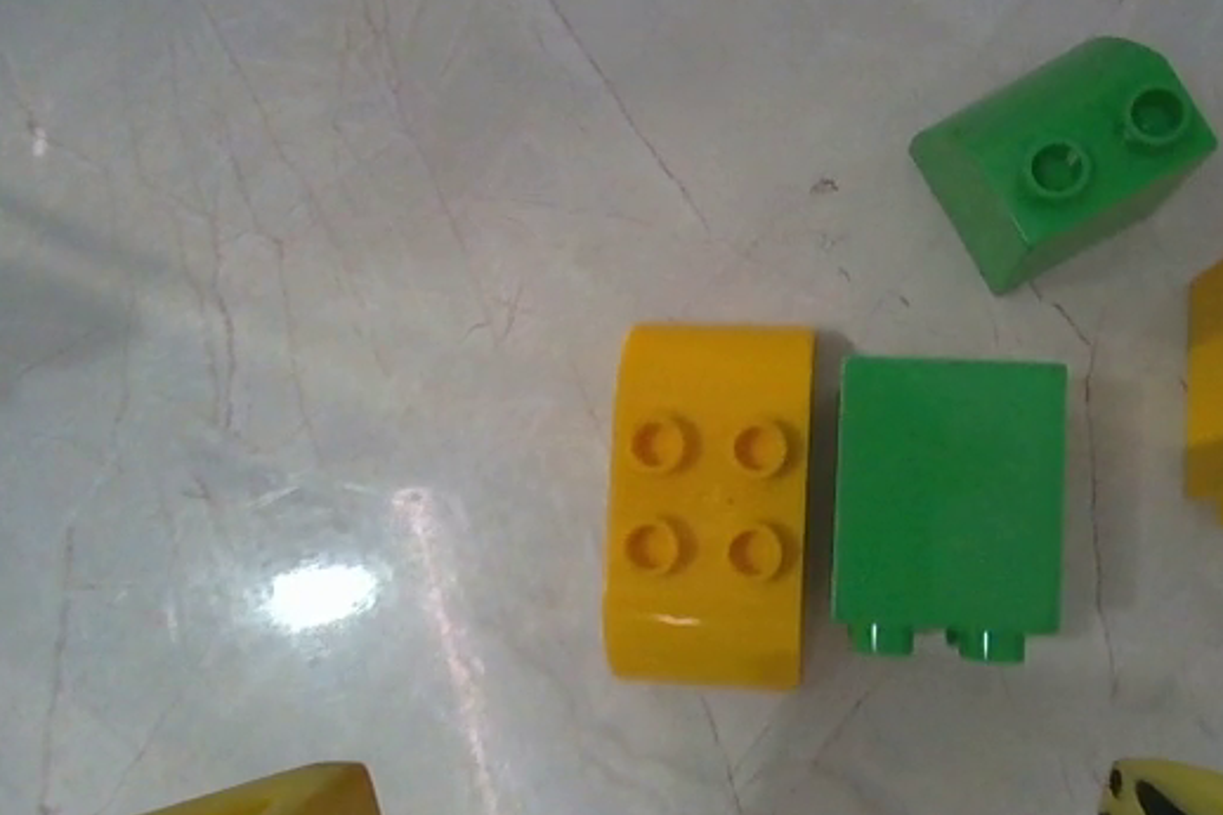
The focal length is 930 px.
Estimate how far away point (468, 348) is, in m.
0.173
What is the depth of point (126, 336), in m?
0.182
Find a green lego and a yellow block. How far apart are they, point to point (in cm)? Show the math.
Green lego: pixel (1056, 161), depth ≈ 13.7 cm
Yellow block: pixel (716, 400), depth ≈ 14.9 cm
Difference across the image ≈ 6.1 cm
Depth difference = 14.9 − 13.7 = 1.2 cm
Distance = √(difference across the image² + depth difference²) = √(6.1² + 1.2²) = 6.2 cm
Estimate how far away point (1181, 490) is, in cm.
15.7
